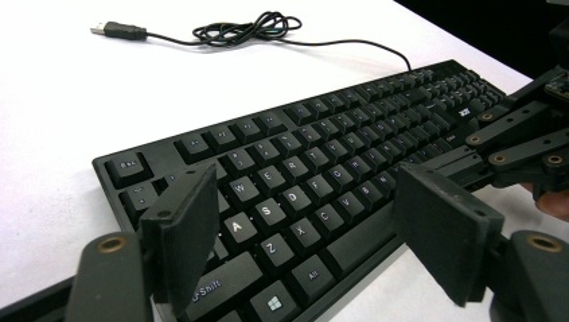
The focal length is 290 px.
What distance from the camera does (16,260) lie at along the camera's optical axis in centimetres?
13.0

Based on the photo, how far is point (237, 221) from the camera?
5.84 inches

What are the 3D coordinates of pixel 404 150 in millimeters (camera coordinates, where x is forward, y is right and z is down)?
(225, 92, -8)

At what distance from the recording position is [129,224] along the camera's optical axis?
0.137 metres

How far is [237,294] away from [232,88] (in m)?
0.180

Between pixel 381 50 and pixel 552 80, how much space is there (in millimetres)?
247

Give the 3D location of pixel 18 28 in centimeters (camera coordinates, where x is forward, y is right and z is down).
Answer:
(24.1, -22.1, -10.9)

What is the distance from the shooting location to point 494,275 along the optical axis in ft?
0.212

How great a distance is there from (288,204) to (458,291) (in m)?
0.101

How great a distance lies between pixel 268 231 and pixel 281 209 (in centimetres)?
1.5

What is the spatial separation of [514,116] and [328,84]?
0.543 feet

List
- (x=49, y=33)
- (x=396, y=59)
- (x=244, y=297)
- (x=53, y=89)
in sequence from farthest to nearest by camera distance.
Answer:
1. (x=396, y=59)
2. (x=49, y=33)
3. (x=53, y=89)
4. (x=244, y=297)

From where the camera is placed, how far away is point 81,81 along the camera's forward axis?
0.217 metres

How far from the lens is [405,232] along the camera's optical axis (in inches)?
3.73

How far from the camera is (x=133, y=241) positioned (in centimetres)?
6.6

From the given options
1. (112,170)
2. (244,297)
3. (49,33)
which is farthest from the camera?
(49,33)

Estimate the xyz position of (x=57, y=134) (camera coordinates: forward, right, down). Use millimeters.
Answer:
(181, -142, -17)

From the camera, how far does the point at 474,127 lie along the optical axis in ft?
0.916

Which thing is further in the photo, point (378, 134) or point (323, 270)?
point (378, 134)

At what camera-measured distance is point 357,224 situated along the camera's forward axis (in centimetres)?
17.5

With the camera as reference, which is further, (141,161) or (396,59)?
(396,59)

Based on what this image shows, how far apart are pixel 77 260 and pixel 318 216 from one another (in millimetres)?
121

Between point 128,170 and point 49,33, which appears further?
point 49,33
